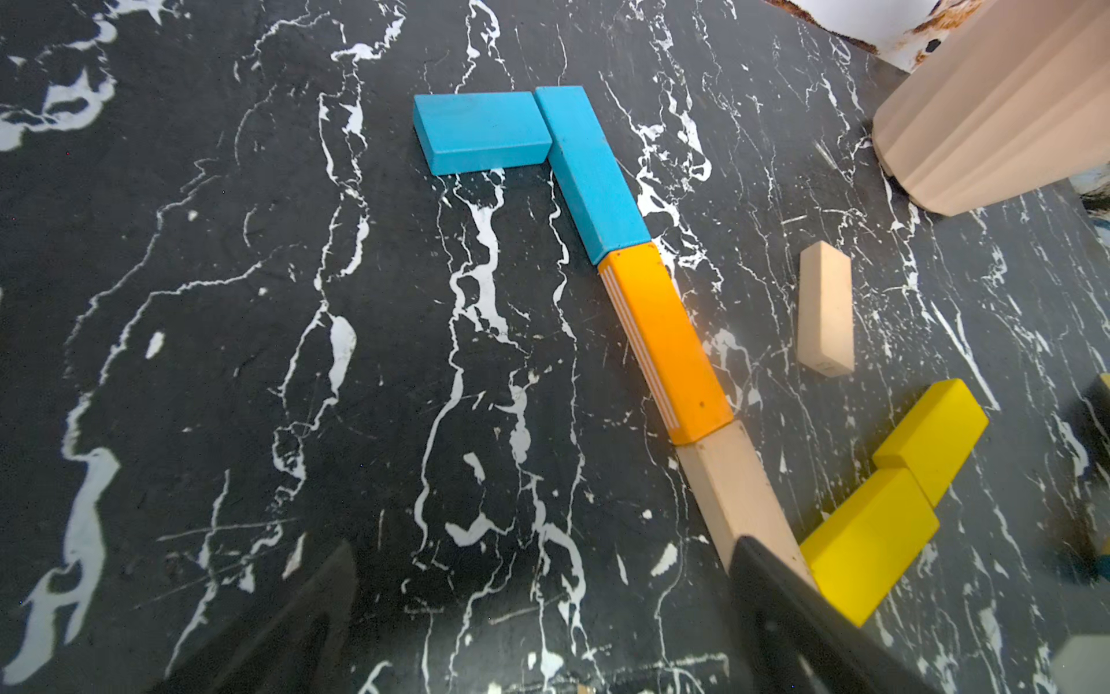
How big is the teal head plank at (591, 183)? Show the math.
Actual size ≈ 8.9 cm
Edge pixels: (549, 87), (620, 248)
Size in pixels = √((620 - 549)² + (248 - 87)²) = 176 px
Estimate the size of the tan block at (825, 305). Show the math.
Actual size ≈ 7.7 cm
Edge pixels: (825, 243), (825, 375)
Size in pixels = 375 - 243 = 132 px
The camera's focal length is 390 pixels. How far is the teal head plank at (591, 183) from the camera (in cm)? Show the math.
Depth = focal length · actual size / size in pixels = 390 · 8.9 / 176 = 19.7 cm
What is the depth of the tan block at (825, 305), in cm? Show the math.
Depth = focal length · actual size / size in pixels = 390 · 7.7 / 132 = 22.8 cm
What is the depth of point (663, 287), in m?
0.185
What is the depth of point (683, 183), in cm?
23.4
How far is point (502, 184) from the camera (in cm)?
19.1
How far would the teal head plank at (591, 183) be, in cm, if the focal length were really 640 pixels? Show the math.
Depth = focal length · actual size / size in pixels = 640 · 8.9 / 176 = 32.4 cm
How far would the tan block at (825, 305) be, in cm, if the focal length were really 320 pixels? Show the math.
Depth = focal length · actual size / size in pixels = 320 · 7.7 / 132 = 18.7 cm
